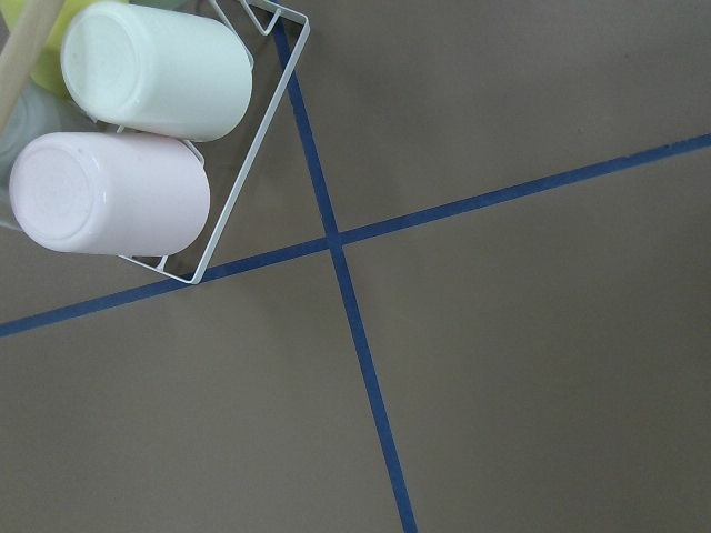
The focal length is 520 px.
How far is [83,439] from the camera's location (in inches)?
15.52

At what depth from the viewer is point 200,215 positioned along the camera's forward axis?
0.309m

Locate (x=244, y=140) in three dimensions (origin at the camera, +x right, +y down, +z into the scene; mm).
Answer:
(-87, -101, 406)

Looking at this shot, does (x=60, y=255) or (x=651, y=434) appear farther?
(x=60, y=255)

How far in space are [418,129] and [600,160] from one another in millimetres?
141

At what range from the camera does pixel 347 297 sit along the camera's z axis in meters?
0.395

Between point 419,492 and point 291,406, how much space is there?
0.373 ft

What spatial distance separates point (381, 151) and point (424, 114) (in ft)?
0.146

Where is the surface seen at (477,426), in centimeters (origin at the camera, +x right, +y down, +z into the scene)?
(9.0, 11.7, 38.5)

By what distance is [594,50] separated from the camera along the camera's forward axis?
15.84 inches

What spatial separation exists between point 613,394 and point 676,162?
0.183 metres

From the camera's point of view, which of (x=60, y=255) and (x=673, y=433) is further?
(x=60, y=255)

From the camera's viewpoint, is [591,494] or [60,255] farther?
[60,255]

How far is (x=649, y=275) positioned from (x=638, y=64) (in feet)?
0.540

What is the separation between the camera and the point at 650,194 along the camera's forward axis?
393 mm

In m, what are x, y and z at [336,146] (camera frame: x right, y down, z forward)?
(-0.016, -0.097, 0.404)

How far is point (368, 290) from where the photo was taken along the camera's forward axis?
395mm

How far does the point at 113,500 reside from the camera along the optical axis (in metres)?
0.390

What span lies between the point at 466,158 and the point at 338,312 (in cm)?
15.5

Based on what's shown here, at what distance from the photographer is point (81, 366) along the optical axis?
398 mm

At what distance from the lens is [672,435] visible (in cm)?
37.9
